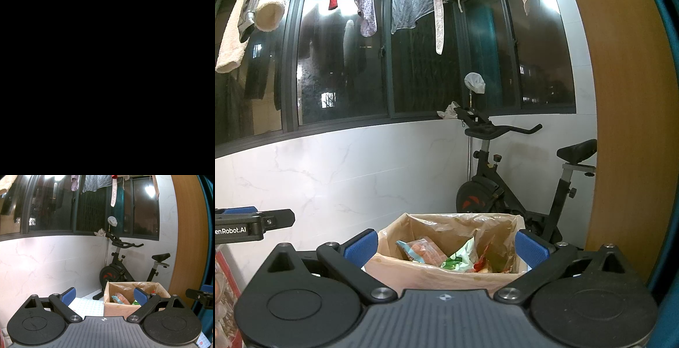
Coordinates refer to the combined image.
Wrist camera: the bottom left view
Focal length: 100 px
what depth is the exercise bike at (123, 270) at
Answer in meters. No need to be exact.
approximately 1.40 meters

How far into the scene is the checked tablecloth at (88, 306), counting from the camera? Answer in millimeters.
approximately 649 millimeters

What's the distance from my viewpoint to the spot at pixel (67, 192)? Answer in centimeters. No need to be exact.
approximately 115 centimeters

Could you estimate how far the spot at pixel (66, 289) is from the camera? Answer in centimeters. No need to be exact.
approximately 131 centimeters

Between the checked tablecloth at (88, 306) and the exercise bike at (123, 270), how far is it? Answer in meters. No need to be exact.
approximately 0.88 meters

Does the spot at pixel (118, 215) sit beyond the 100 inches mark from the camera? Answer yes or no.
no

